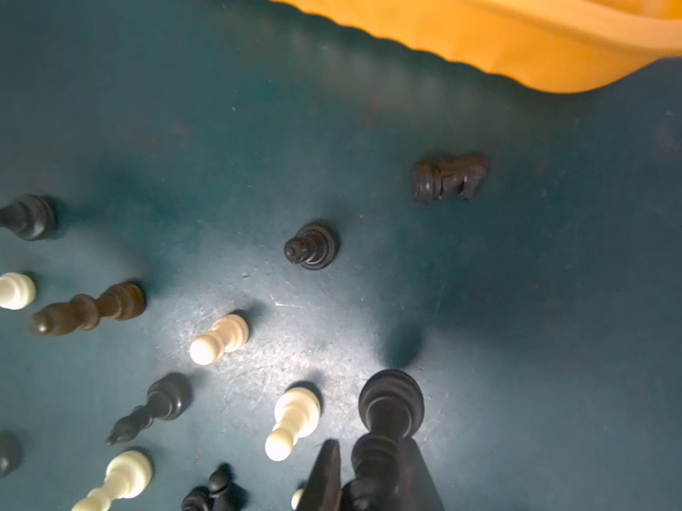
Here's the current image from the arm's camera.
### What does the cream pawn seen at (297, 406) measure lengthwise?
3.1 cm.

### what is distance between the cream pawn seen at (297, 406) and the brown pawn seen at (62, 317)
10.1 cm.

